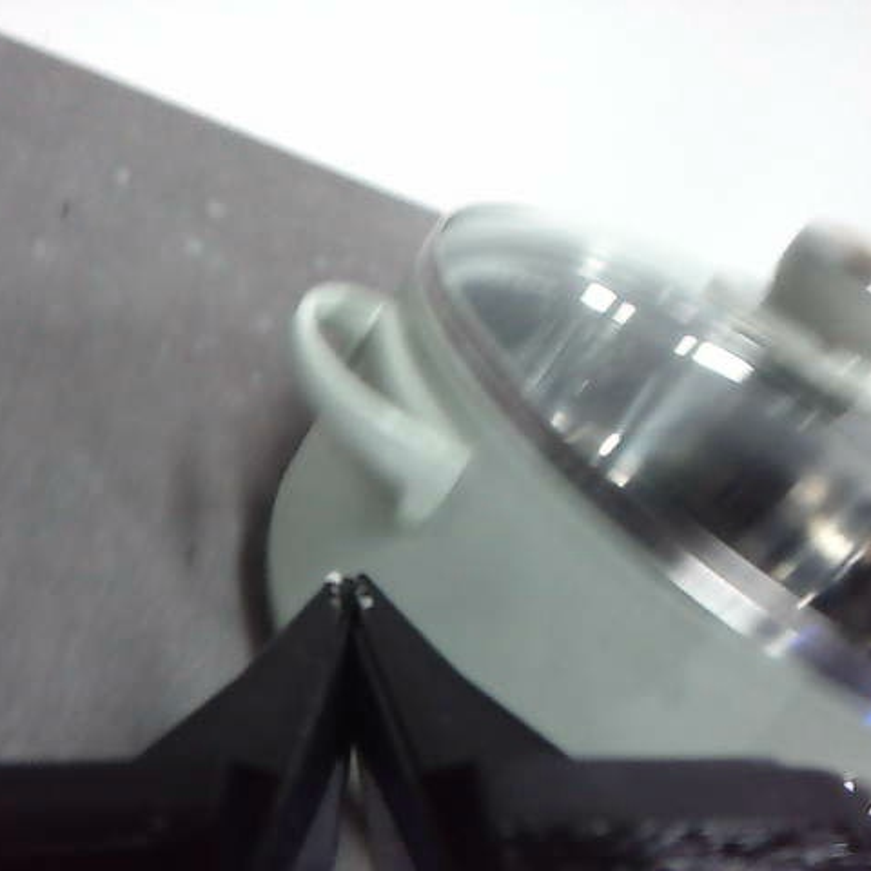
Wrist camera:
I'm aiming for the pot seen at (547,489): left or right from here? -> right
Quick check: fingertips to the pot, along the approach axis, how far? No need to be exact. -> around 2 in
